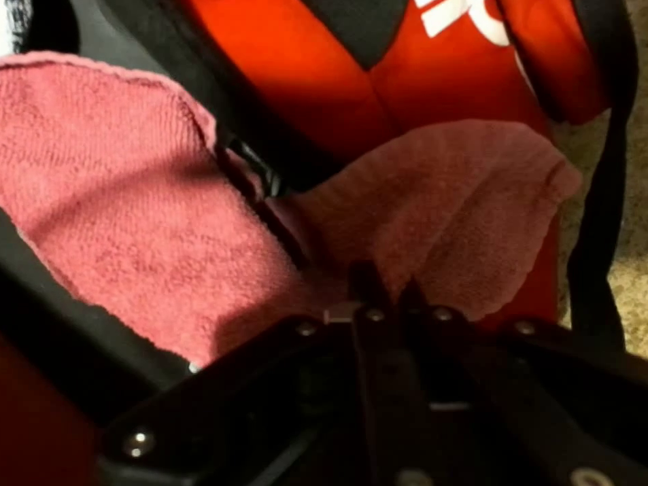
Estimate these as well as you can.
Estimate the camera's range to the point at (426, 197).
Approx. 0.167 meters
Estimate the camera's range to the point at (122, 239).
Approx. 0.177 meters
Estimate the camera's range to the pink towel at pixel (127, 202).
Approx. 0.179 meters
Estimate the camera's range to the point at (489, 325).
Approx. 0.202 meters
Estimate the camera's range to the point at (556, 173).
Approx. 0.192 meters
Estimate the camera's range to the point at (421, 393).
Approx. 0.092 meters
